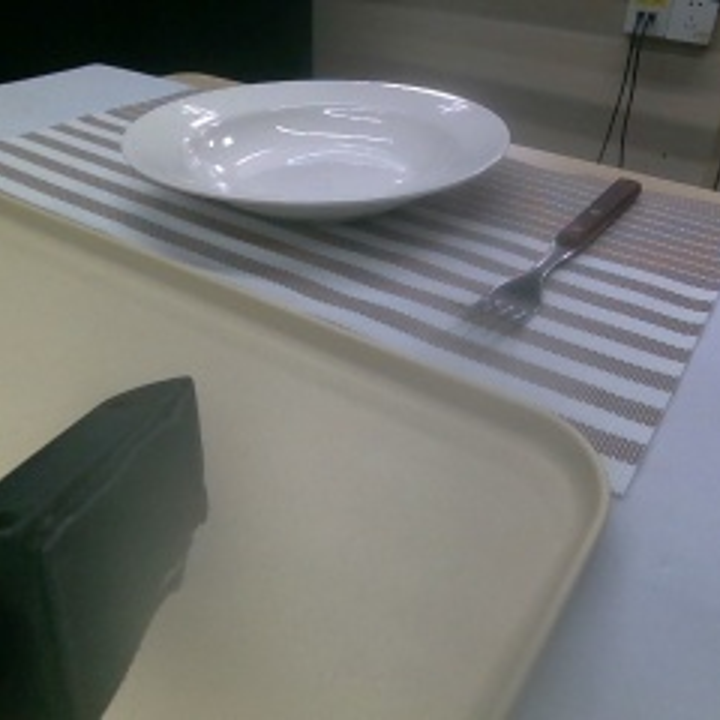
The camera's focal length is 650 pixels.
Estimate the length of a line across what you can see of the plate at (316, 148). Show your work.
Actual span: about 19.7 cm
Edges: (124, 150), (505, 150)
Span in the image = 505 - 124 = 381 px
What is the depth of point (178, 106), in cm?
39.5
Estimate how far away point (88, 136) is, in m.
0.445
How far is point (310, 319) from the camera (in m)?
0.251
